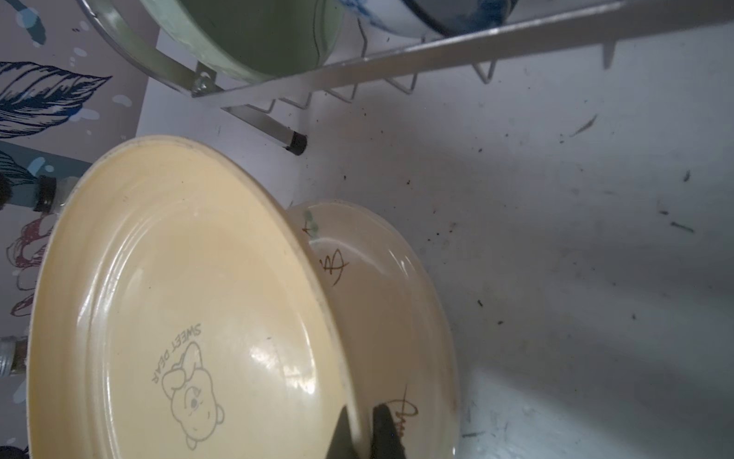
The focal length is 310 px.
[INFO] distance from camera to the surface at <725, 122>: 4.5 inches
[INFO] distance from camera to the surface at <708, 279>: 4.3 inches
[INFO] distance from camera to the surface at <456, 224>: 6.6 inches
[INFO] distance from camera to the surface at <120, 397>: 6.5 inches
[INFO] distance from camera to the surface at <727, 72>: 4.5 inches
